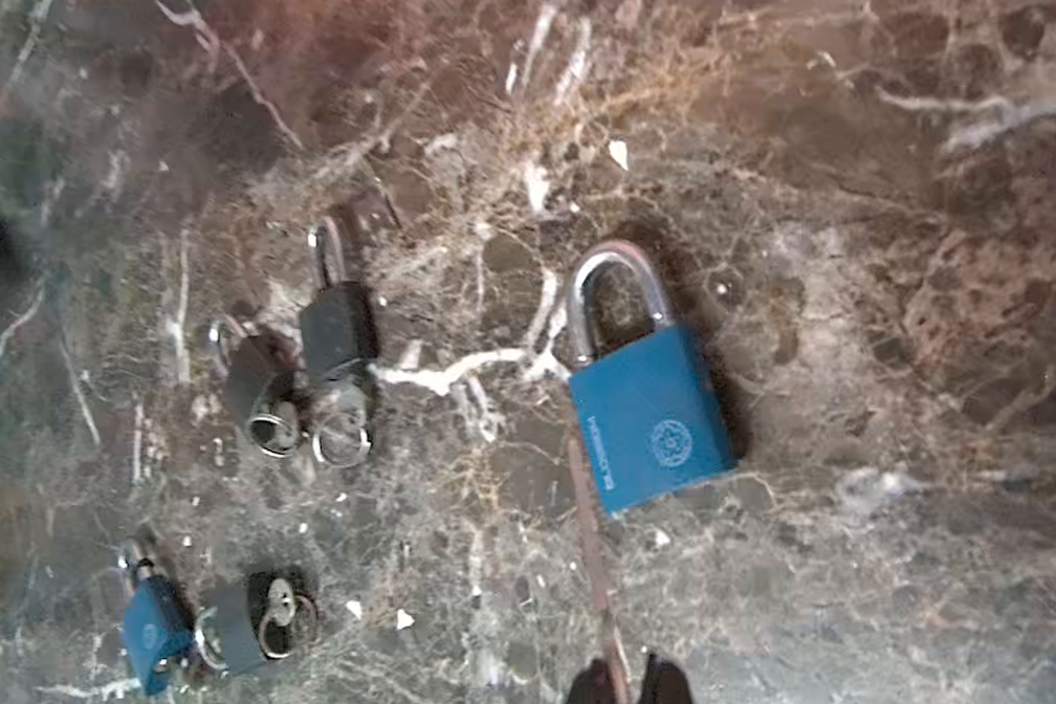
### Splitting the photo down the middle, which half would be safe to throw away if the small dark padlock located at (337, 324) is needed, left or right?
right

### If I drag the small dark padlock located at (337, 324) straight away from the small blue padlock located at (652, 424), which way does it move in the image, right or left?
left

